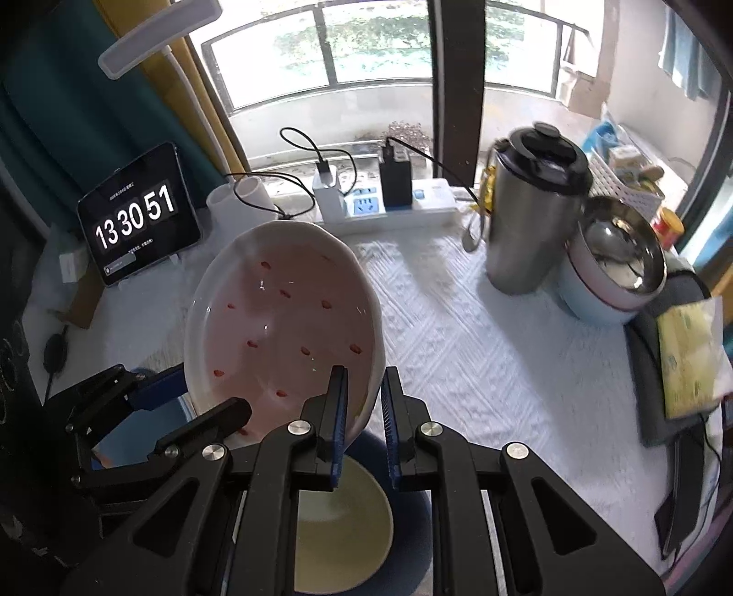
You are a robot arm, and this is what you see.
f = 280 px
Depth to the point at (320,441), please.
[A] 73 mm
[B] 149 mm
A
Is the point at (263,351) in excess of 80 mm from the lens?
[A] No
[B] Yes
B
What is the distance between the point at (272,330) and the point at (356,69), measured point to point?
[A] 1098 mm
[B] 1901 mm
B
What depth would a depth sensor at the camera report for the point at (571,452)?
[A] 341 mm
[B] 181 mm
[C] 1212 mm
[D] 643 mm
B
The point at (582,373) vs the point at (348,513): is the first one nearer the camera?
[A] Yes
[B] No
B
For the point at (356,69) and the point at (272,330), which is farther from the camera?
[A] the point at (272,330)
[B] the point at (356,69)
B
Judging from the image, how far is the point at (348,513) from the point at (320,441)?
[A] 464 mm
[B] 280 mm
[C] 169 mm
C
